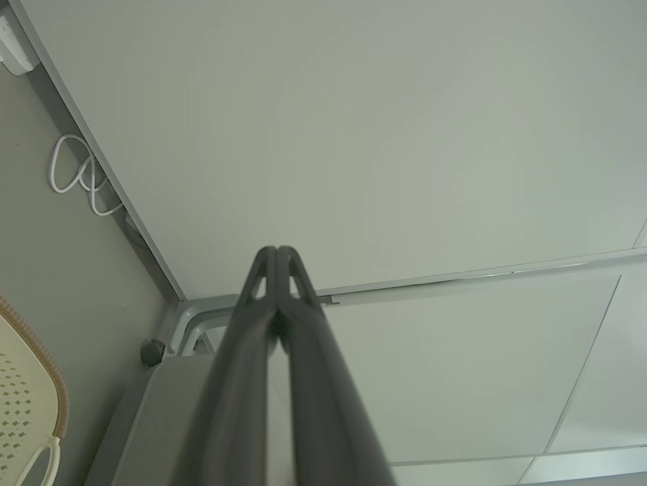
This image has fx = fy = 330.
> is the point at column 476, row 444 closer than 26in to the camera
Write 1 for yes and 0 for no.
0
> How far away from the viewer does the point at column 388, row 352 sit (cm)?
The point at column 388, row 352 sits about 105.3cm away.
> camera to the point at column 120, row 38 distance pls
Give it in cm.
51.5cm, roughly.
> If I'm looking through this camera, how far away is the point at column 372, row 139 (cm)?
65.6cm from the camera.
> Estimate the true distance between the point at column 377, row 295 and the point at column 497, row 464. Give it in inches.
Close to 46.6in.
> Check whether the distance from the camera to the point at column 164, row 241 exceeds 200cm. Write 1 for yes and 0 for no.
0
